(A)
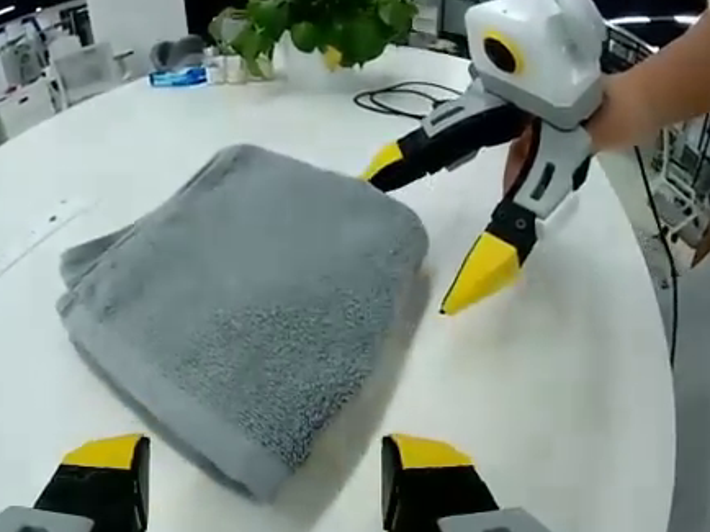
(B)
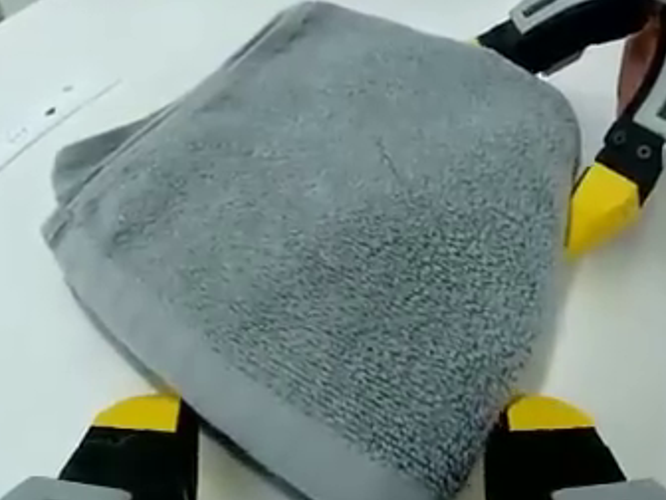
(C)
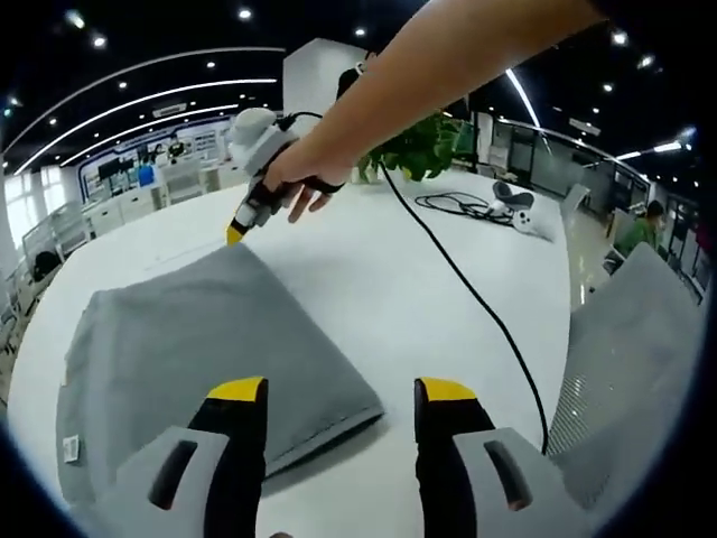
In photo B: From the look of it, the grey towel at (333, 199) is thirteen centimetres from the camera.
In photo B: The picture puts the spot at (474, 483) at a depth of eleven centimetres.
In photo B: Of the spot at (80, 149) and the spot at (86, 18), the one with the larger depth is the spot at (86, 18).
